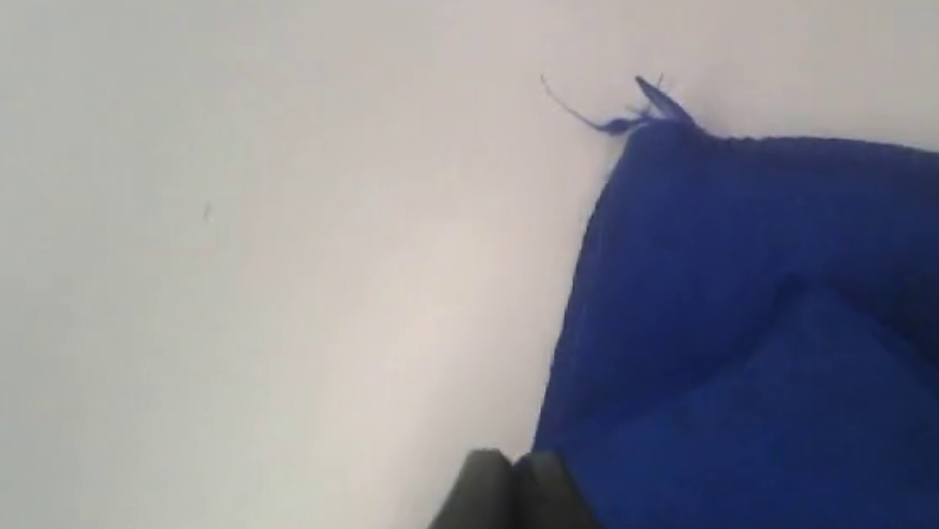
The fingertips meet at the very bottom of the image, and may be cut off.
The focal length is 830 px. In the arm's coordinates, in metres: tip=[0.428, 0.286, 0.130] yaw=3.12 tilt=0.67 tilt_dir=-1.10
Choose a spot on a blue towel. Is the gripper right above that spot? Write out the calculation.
Blue towel: at (797, 411)
Where the gripper would land: (642, 506)
Offset right in the image ≈ 0.039 m
Offset up in the image ≈ 0.024 m
Image right, in the arm's axes = (cos(yaw), sin(yaw)) = (cos(3.12), sin(3.12)) = (-1.000, 0.022)
Image up, in the arm's axes = (-sin(yaw), cos(yaw)) = (-0.022, -1.000)
Move = offset right × image right + offset up × image up = 0.039 × (-1.000, 0.022) + 0.024 × (-0.022, -1.000) = (-0.040, -0.023) m
New position = tip + move = (0.428, 0.286) + (-0.040, -0.023) = (0.388, 0.263) m
Length of the move = √((-0.040)² + (-0.023)²) = 0.046 m
Lined up (within 0.02 m)? 0.046 ≥ 0.02, so no
